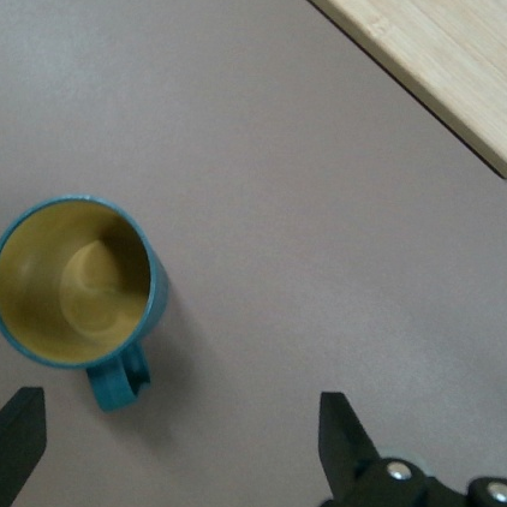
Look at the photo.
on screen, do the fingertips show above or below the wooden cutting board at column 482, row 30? below
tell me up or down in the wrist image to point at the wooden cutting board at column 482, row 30 up
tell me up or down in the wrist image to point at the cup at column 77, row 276 up
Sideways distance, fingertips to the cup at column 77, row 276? left 8.2 cm
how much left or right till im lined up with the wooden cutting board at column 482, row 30 right 20.5 cm
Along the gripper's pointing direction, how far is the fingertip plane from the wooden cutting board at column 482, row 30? 18.8 cm
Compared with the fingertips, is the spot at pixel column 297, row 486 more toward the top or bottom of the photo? bottom
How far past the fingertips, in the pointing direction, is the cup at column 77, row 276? 15.4 cm
